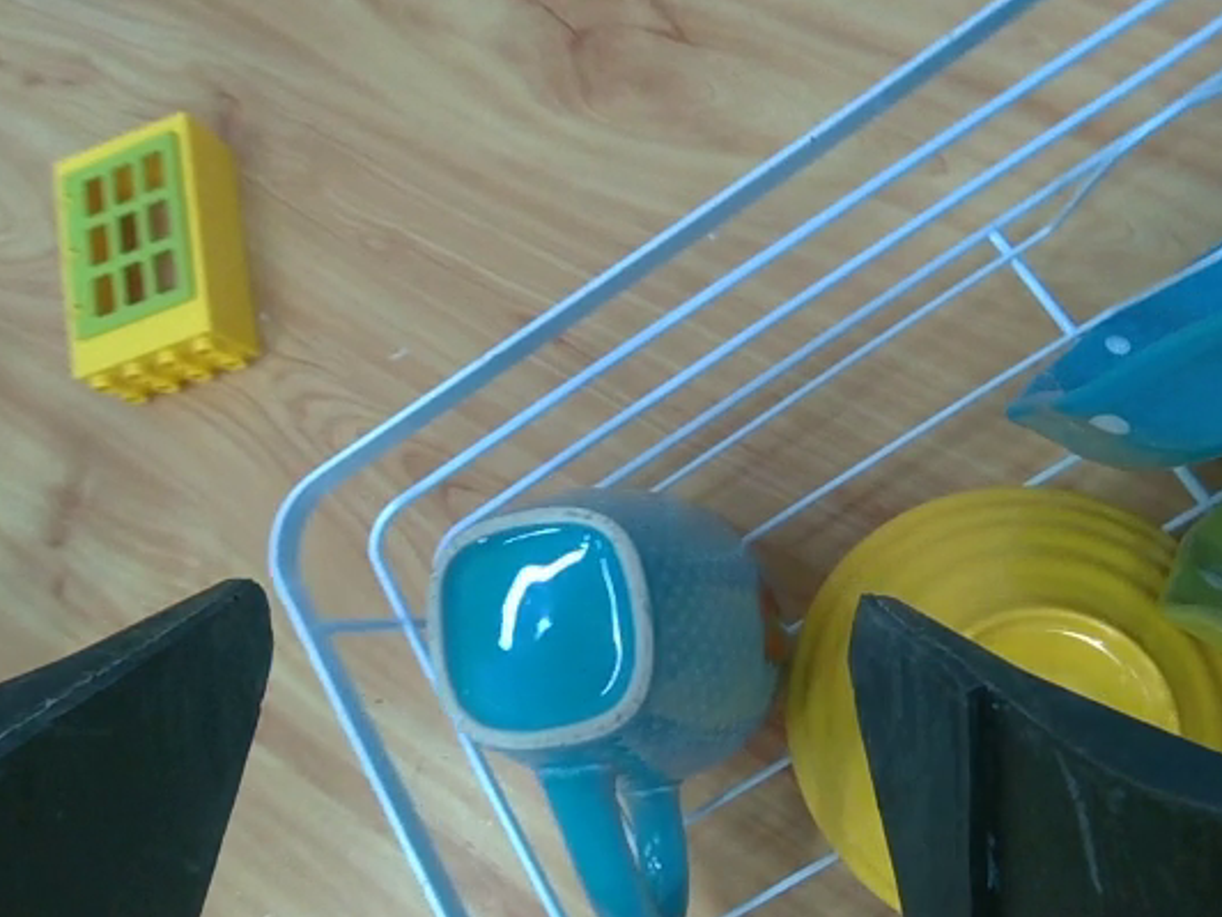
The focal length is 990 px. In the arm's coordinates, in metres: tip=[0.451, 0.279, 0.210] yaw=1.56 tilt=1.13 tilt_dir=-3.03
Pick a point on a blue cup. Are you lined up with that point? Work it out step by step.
Blue cup: at (607, 649)
Going straight down, the gripper lands at: (635, 636)
Error right in the picture ≈ -0.006 m
Error up in the picture ≈ -0.002 m
Picture right, in the arm's axes = (cos(yaw), sin(yaw)) = (cos(1.56), sin(1.56)) = (0.011, 1.000)
Picture up, in the arm's axes = (-sin(yaw), cos(yaw)) = (-1.000, 0.011)
Move = error right × picture right + error up × picture up = -0.006 × (0.011, 1.000) + (-0.002) × (-1.000, 0.011) = (0.002, -0.006) m
New position = tip + move = (0.451, 0.279) + (0.002, -0.006) = (0.453, 0.273) m
Length of the move = √(0.002² + (-0.006)²) = 0.006 m
Lined up (within 0.02 m)? 0.006 < 0.02, so yes
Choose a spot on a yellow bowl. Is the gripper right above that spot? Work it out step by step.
Yellow bowl: at (1027, 564)
Going straight down, the gripper lands at: (635, 636)
Error right in the picture ≈ 0.086 m
Error up in the picture ≈ 0.021 m
Picture right, in the arm's axes = (cos(yaw), sin(yaw)) = (cos(1.56), sin(1.56)) = (0.011, 1.000)
Picture up, in the arm's axes = (-sin(yaw), cos(yaw)) = (-1.000, 0.011)
Move = error right × picture right + error up × picture up = 0.086 × (0.011, 1.000) + 0.021 × (-1.000, 0.011) = (-0.020, 0.086) m
New position = tip + move = (0.451, 0.279) + (-0.020, 0.086) = (0.431, 0.365) m
Length of the move = √((-0.020)² + 0.086²) = 0.088 m
Lined up (within 0.02 m)? 0.088 ≥ 0.02, so no
